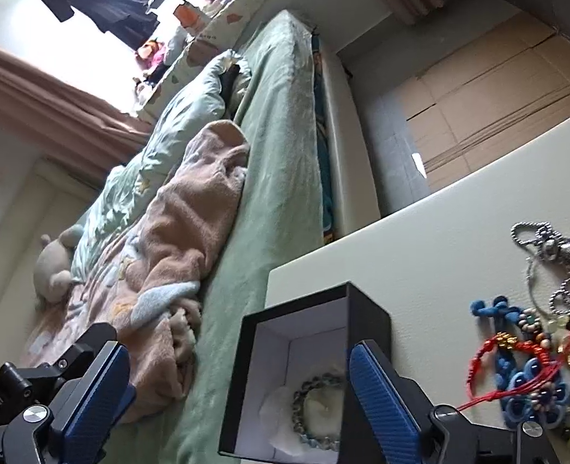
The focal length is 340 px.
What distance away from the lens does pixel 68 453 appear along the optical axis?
5.3 cm

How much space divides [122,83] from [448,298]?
240.9 cm

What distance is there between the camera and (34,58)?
1.54m

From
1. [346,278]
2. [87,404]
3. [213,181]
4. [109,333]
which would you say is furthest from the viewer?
[213,181]

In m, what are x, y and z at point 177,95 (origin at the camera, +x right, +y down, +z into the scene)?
(-0.339, -0.456, 1.007)

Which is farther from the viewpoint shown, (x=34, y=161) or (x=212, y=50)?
(x=34, y=161)

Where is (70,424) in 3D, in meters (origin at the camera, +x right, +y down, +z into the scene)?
(-0.051, 0.047, 0.059)

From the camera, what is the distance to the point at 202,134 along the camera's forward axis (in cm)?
66.9

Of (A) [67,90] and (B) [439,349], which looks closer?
(B) [439,349]

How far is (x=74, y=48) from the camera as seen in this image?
178.1 centimetres

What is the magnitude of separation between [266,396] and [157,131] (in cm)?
97.9

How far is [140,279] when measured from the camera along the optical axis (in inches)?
19.23

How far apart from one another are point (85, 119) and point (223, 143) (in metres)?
1.56

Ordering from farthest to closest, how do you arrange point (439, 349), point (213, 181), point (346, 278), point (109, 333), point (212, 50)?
point (212, 50) → point (213, 181) → point (346, 278) → point (439, 349) → point (109, 333)

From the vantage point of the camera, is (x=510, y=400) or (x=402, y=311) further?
(x=402, y=311)

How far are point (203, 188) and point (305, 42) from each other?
0.86 meters

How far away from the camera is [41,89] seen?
1.50m

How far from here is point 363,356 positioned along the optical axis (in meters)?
0.10

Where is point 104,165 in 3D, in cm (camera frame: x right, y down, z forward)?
(-119.2, -46.7, 199.3)

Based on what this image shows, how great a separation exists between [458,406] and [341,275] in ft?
0.52

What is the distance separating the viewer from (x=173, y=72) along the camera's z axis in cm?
162.3

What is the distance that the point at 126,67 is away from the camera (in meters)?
2.07

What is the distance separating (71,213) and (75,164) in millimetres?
363
